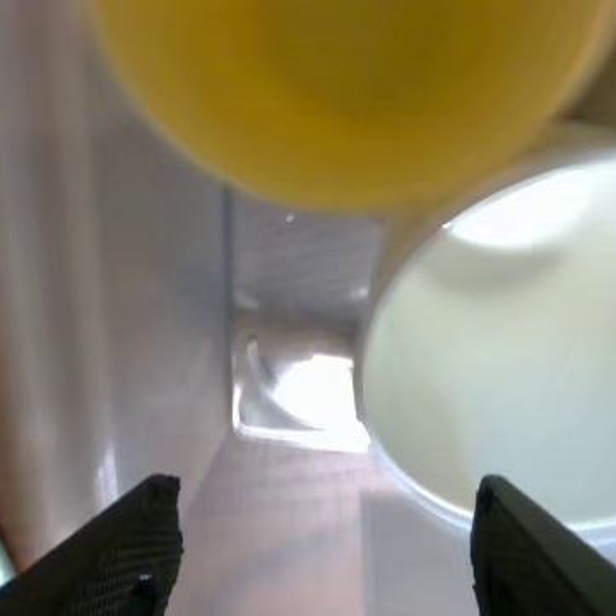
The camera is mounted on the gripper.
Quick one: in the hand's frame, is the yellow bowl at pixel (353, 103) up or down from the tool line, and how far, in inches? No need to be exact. 2 in up
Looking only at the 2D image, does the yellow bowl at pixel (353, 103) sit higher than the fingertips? yes
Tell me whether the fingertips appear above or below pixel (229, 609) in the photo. above
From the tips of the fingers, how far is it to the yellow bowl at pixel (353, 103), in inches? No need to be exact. 4 in
